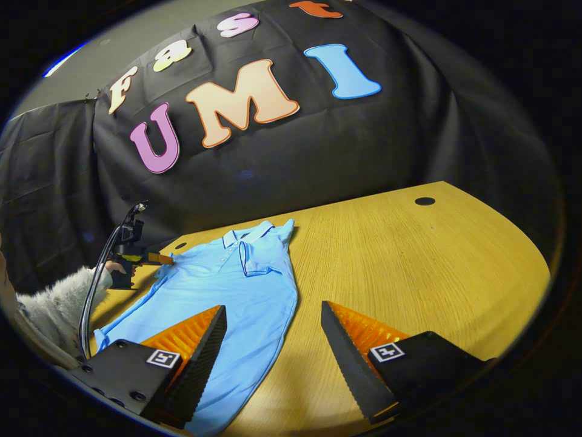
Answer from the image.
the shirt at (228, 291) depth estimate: 317 mm
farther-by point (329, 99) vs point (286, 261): 142 mm
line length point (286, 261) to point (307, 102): 537 mm
